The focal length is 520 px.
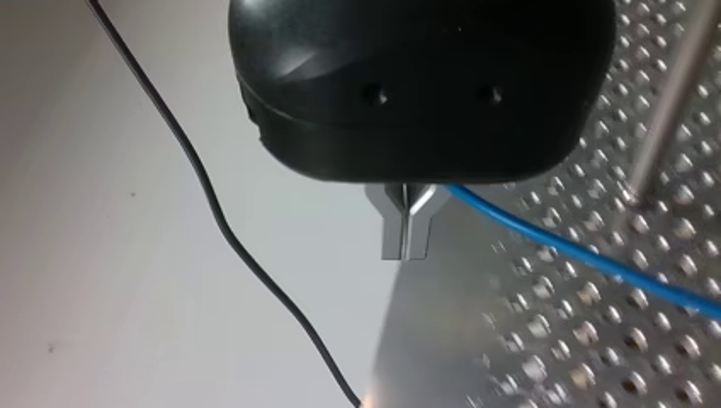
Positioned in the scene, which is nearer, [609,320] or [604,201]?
[609,320]

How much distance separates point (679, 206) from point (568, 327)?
0.085 meters

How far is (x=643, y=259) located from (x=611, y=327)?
3.8cm

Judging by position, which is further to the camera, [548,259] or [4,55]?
[4,55]

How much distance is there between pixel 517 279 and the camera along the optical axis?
0.254m

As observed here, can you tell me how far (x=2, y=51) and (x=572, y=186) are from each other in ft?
1.978

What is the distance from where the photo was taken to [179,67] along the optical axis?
1.441ft

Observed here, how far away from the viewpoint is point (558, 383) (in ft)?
0.742

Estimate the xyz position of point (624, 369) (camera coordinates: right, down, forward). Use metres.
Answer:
(0.111, 0.064, 0.223)

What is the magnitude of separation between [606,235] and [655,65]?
12.0 cm

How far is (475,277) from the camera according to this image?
260 mm

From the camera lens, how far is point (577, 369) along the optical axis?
227 mm

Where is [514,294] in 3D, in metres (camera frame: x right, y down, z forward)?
(0.072, 0.036, 0.251)

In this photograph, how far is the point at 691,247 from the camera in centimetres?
24.3

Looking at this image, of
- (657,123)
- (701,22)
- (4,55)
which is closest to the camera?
(701,22)

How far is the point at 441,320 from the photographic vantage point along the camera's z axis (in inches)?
9.93

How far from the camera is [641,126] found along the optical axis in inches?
11.13
